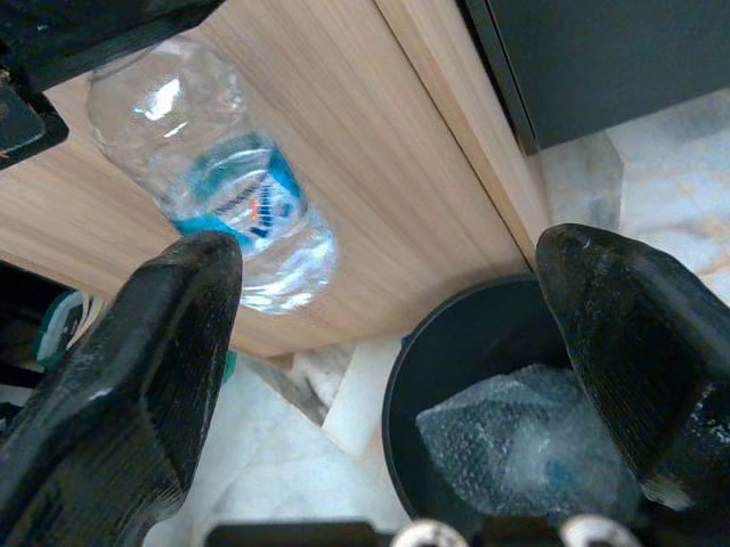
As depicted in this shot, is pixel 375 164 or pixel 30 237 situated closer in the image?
pixel 375 164

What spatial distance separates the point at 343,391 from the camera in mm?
933

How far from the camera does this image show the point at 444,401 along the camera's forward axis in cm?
54.8

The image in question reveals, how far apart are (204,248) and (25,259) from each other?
54.3 centimetres

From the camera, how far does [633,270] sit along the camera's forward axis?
68 mm

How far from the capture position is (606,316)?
7.4 cm

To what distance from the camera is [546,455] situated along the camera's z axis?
0.57 meters

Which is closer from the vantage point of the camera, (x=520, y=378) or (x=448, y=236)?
(x=448, y=236)

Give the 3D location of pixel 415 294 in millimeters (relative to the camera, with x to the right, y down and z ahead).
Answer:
(68, 32, 576)

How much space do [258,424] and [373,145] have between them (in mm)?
893

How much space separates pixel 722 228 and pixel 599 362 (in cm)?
82.4

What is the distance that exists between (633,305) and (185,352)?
0.07m

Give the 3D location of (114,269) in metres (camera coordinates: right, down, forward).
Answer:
(-0.279, 0.001, 0.525)

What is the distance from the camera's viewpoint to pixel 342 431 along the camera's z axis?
3.009ft

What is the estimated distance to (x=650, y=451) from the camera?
66 mm

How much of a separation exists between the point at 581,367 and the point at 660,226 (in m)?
0.79

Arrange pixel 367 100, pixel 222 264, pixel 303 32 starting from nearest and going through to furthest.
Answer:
pixel 222 264 < pixel 303 32 < pixel 367 100

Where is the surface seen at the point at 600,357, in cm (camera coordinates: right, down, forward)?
(4.0, 1.5, 7.7)

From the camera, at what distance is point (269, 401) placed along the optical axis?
3.569ft

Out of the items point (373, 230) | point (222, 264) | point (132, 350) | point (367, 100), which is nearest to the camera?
point (132, 350)

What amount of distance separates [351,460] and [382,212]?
61.5cm

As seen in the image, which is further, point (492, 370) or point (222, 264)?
point (492, 370)

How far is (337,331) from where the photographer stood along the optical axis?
71.5 centimetres
